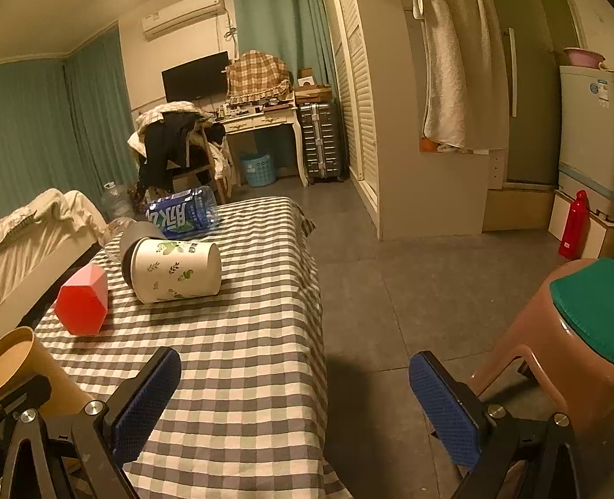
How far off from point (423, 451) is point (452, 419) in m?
0.641

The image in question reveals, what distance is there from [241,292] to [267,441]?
160 millimetres

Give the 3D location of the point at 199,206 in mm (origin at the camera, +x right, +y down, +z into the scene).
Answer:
(-167, -69, 403)

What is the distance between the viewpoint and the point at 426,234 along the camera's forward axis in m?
1.344

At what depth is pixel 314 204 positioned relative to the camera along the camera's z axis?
1956mm

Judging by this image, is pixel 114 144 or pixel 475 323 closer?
pixel 475 323

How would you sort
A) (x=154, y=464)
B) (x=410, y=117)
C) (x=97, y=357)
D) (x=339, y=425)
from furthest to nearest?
1. (x=410, y=117)
2. (x=339, y=425)
3. (x=97, y=357)
4. (x=154, y=464)

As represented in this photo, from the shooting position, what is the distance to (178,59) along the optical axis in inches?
84.56

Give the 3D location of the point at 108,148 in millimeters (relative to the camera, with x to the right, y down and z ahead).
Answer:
(-2479, -1350, 2643)

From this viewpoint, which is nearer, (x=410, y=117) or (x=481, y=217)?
(x=410, y=117)

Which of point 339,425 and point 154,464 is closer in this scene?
point 154,464

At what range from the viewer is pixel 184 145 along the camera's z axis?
1.461 meters

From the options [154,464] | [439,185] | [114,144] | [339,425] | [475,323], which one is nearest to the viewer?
[154,464]

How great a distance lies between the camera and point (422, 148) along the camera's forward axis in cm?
112.8

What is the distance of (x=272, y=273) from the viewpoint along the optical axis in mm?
293

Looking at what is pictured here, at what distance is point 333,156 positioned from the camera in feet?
7.481

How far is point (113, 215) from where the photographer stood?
7.458ft

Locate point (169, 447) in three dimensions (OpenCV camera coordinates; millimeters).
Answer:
(-89, 128, 128)

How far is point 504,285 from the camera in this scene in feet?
3.103

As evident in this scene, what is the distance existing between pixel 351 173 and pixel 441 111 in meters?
1.366

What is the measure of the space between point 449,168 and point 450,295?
62.2 cm

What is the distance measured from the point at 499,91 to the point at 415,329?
1.191m

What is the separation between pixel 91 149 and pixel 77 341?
3.802 m
